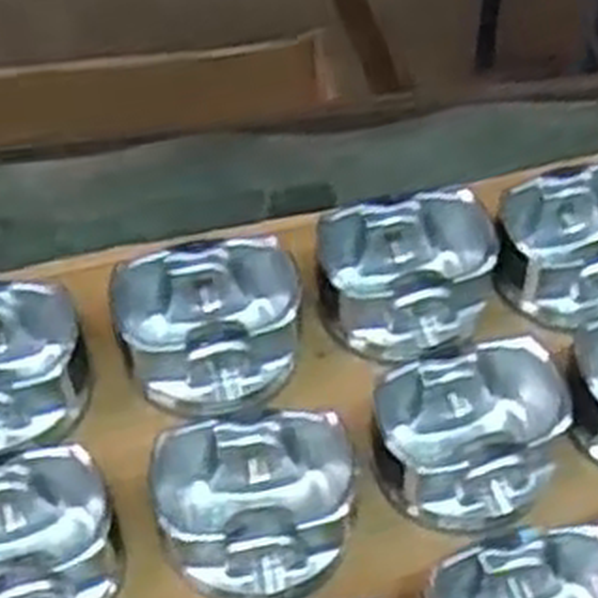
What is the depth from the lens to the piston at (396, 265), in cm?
48.1
